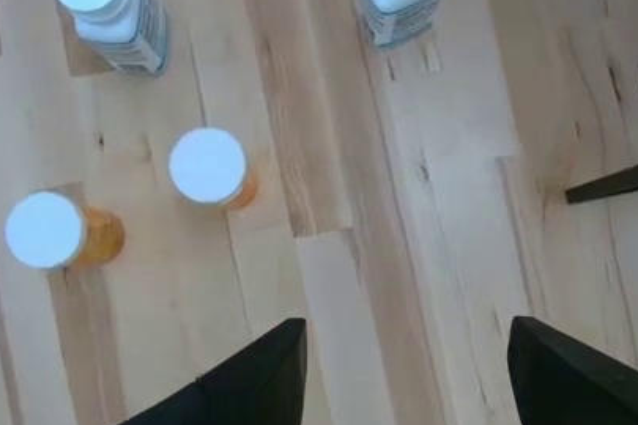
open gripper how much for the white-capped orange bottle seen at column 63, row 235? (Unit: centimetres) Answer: 4.1 centimetres
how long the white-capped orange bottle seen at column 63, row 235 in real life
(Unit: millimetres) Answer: 72 millimetres
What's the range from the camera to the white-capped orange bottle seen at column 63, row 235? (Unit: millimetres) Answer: 297 millimetres
